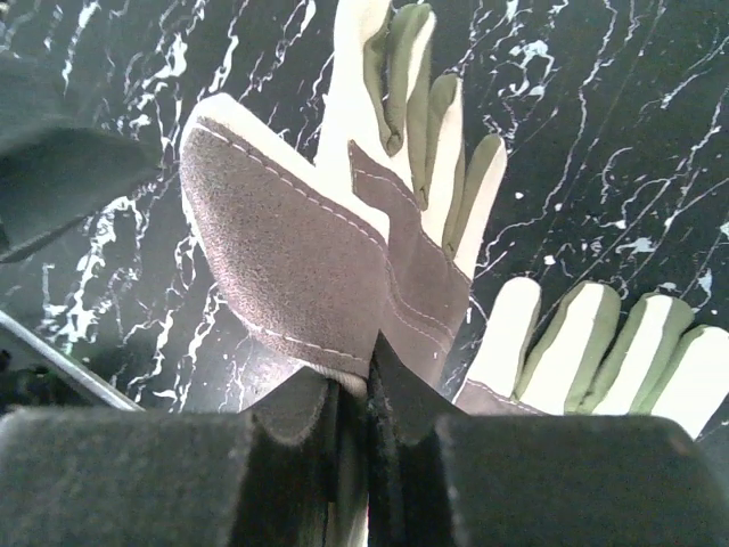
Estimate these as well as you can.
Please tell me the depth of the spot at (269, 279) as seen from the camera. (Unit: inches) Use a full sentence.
From where the picture was taken, the spot at (269, 279) is about 3.4 in away.
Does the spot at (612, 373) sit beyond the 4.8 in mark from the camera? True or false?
true
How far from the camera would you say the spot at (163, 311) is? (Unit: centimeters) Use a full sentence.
In this image, the depth of the spot at (163, 311) is roughly 38.6 cm.
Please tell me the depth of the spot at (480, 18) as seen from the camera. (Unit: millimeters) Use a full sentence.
The spot at (480, 18) is at a depth of 322 mm.
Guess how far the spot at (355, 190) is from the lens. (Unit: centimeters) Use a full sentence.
The camera is separated from the spot at (355, 190) by 13.2 cm.
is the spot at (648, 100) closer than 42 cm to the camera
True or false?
true
